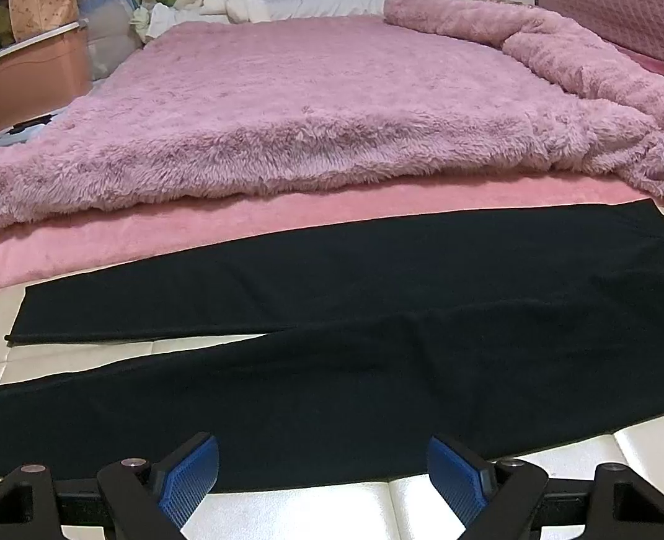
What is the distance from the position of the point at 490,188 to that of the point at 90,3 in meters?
2.057

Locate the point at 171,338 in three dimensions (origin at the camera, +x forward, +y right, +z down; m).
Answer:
(0.436, -0.159, 0.065)

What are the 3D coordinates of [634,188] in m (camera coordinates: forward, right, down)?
(0.650, 0.506, -0.154)

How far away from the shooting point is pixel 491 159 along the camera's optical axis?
62.6 centimetres

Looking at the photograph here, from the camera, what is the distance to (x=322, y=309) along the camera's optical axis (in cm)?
44.5

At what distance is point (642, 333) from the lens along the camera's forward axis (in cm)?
38.8

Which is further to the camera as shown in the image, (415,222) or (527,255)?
(415,222)

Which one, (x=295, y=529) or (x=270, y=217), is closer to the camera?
(x=295, y=529)

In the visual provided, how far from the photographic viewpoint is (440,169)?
622 mm

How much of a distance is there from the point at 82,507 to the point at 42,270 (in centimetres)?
59.0

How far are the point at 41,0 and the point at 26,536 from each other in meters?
2.009

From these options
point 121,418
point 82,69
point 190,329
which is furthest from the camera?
point 82,69

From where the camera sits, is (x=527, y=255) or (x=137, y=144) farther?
(x=137, y=144)

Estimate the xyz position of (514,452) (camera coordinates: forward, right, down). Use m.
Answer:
(0.317, 0.142, 0.137)

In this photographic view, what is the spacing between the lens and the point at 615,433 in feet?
1.046

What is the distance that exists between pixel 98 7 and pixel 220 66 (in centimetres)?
116.5

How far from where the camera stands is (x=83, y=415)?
0.357 metres

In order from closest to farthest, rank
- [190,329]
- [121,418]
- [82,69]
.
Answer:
[121,418] < [190,329] < [82,69]

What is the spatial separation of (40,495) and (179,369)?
33.5cm

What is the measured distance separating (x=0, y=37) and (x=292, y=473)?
199.4cm

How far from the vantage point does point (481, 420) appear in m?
0.338

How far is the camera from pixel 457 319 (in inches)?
16.20

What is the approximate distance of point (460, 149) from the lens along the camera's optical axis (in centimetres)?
61.9
